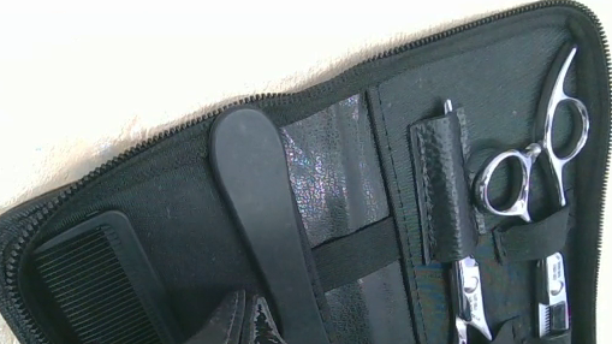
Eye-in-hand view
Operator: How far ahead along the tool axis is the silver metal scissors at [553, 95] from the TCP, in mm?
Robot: Roughly 65 mm
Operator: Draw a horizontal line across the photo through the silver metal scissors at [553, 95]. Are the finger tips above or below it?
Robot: Below
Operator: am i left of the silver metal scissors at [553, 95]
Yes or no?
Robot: Yes
